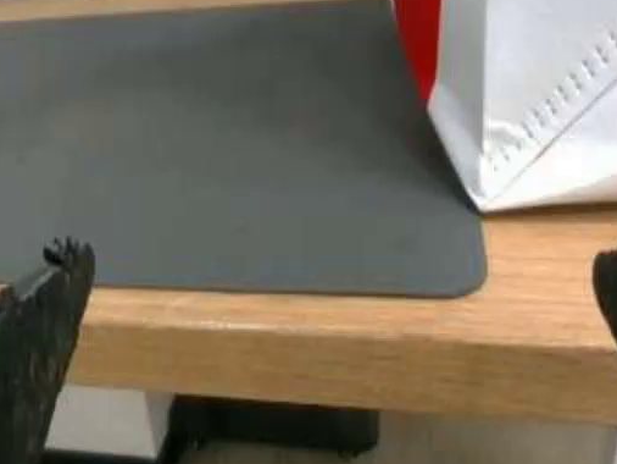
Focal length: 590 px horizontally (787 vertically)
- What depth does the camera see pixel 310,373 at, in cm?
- 20.1 cm
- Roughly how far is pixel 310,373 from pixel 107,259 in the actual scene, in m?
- 0.092 m
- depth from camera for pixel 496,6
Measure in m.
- 0.215 m
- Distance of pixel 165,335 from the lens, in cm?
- 20.7 cm
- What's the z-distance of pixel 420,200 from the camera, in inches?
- 9.9 in
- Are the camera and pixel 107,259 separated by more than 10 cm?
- yes
